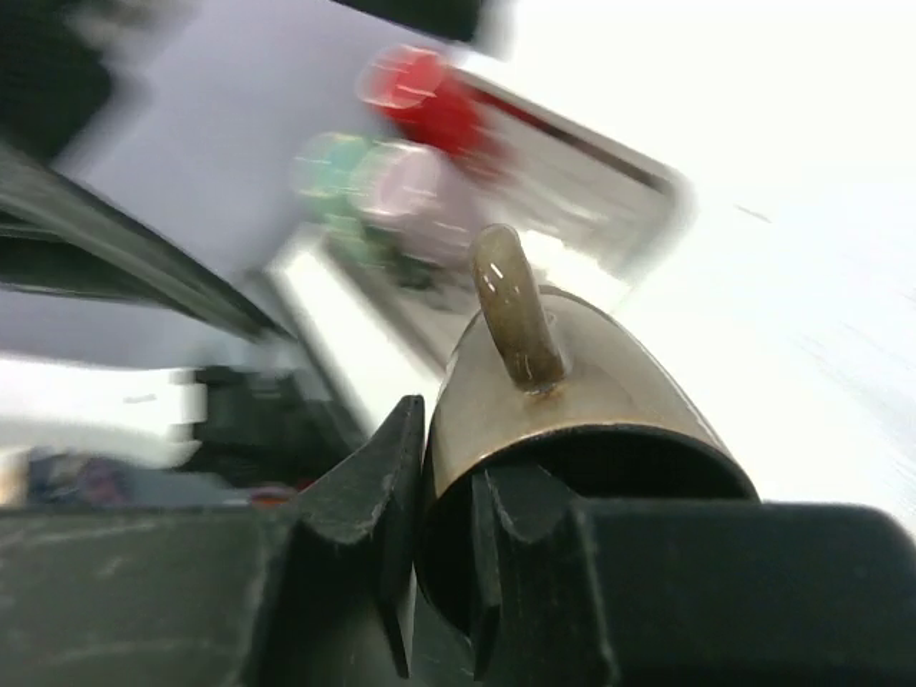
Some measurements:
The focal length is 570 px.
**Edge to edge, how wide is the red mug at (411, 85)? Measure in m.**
0.074 meters.

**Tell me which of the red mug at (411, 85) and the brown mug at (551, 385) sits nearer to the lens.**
The brown mug.

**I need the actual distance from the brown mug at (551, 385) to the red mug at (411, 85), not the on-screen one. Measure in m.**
0.508 meters.

